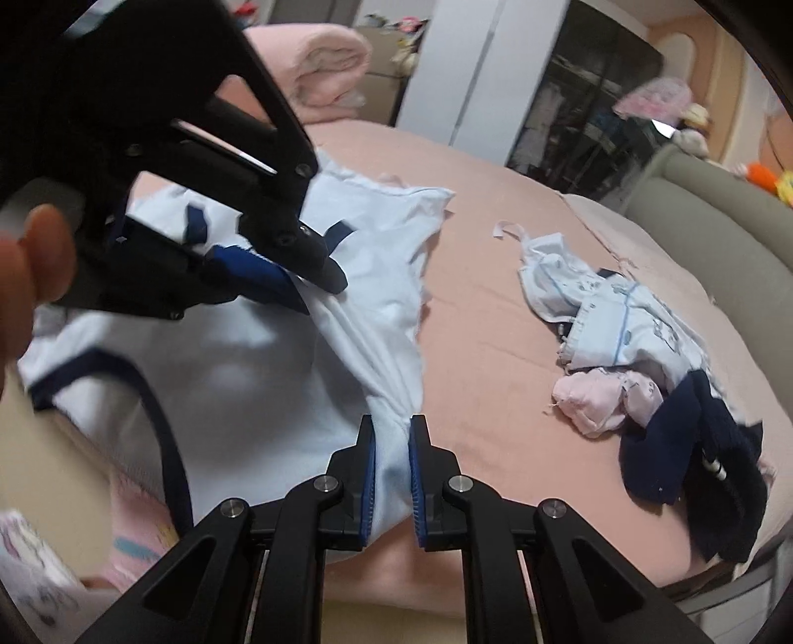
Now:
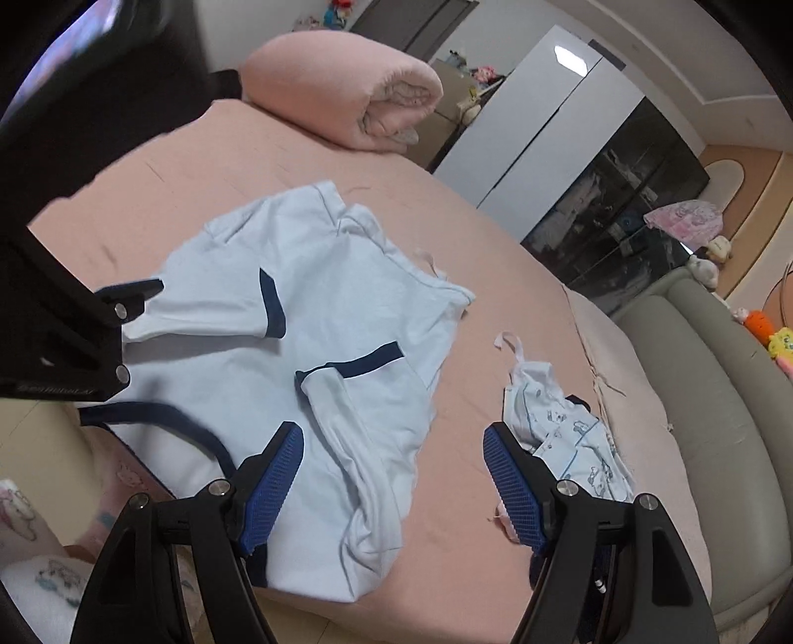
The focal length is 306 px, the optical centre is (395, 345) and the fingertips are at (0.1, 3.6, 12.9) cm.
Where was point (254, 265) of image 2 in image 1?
[180, 207]
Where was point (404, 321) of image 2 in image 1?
[372, 221]
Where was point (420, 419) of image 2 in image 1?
[404, 287]
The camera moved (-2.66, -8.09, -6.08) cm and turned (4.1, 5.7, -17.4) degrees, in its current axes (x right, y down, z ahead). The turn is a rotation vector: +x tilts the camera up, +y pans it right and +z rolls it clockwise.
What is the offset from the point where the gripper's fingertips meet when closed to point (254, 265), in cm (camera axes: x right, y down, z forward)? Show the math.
Same point in image 1: (180, 207)
Lens distortion: too large to triangulate
Estimated depth ~ 23.6 cm
Right of the camera ~ -12.1 cm
Down from the camera ~ -6.8 cm
Offset = (right, down, depth) - fingertips = (-12.1, -6.8, 23.6) - (0.1, 3.6, 12.9) = (-12.2, -10.4, 10.7) cm
Between the fingers? no
